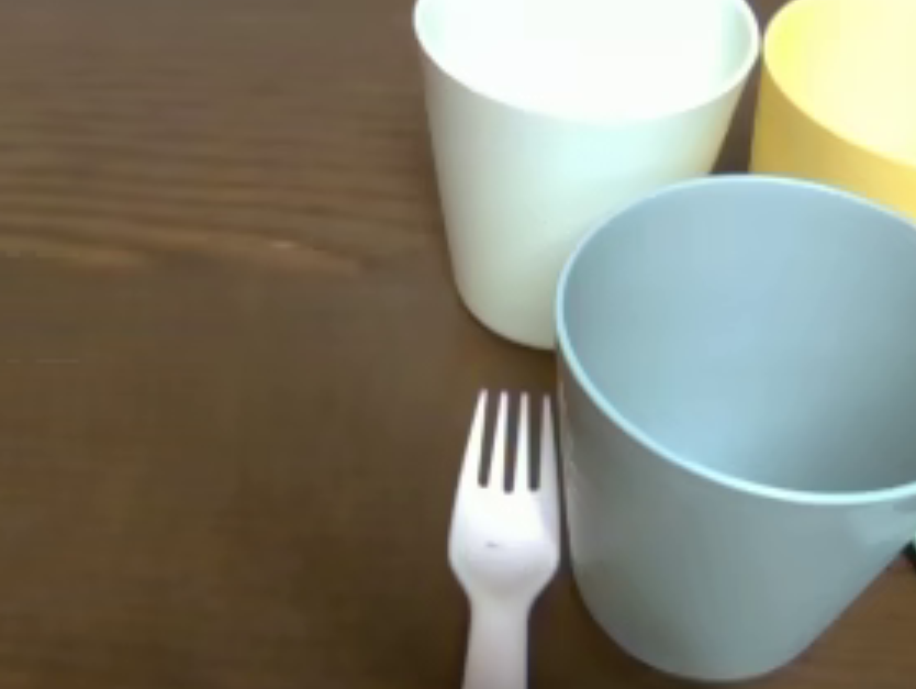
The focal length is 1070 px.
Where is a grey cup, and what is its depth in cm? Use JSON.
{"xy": [789, 341], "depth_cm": 21.9}
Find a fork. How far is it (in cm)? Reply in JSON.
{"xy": [502, 525], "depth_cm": 24.9}
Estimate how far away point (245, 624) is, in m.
0.24
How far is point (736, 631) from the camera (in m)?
0.20
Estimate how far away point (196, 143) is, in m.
0.35
